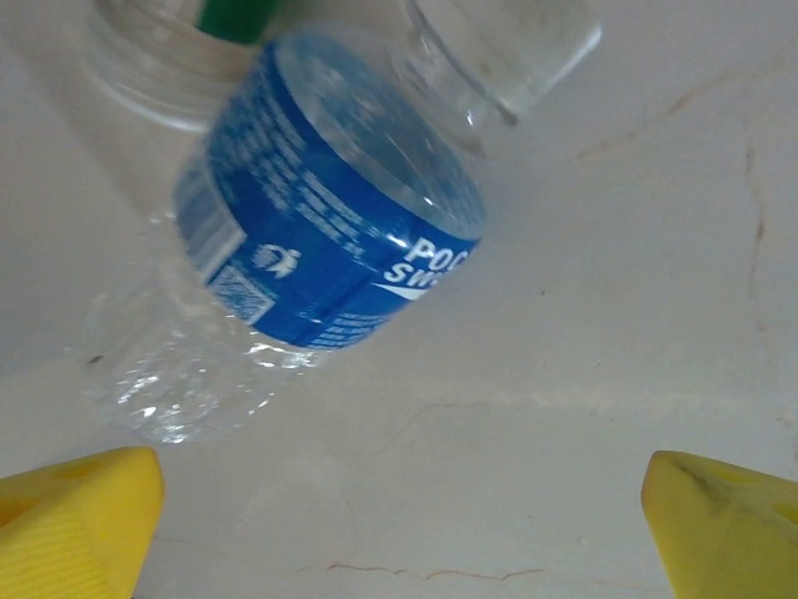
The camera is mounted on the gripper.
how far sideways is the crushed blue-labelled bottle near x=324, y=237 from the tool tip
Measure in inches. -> 0.6 left
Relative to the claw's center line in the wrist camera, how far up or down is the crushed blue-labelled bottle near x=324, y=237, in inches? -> 1.6 up
